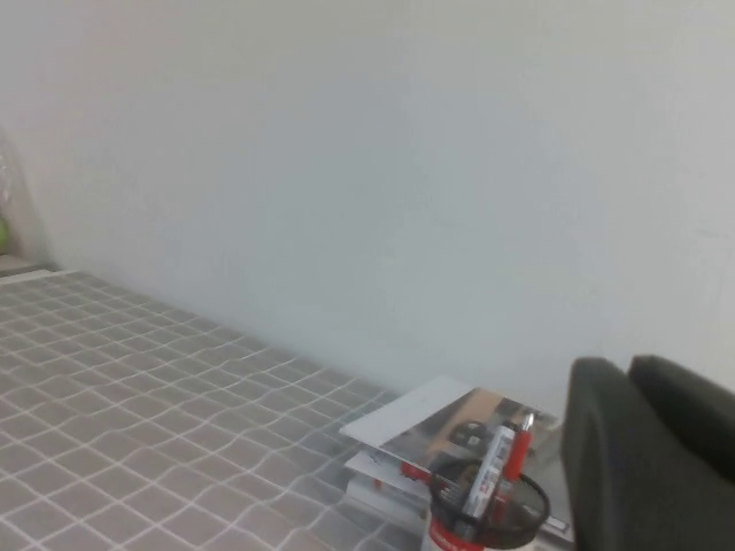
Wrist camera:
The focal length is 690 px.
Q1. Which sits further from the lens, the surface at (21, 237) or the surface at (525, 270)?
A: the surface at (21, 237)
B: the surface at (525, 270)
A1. A: the surface at (21, 237)

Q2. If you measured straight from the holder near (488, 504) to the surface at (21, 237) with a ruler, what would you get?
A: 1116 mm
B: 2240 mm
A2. A: 1116 mm

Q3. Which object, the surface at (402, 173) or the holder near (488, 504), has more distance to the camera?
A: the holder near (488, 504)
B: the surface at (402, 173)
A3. B: the surface at (402, 173)

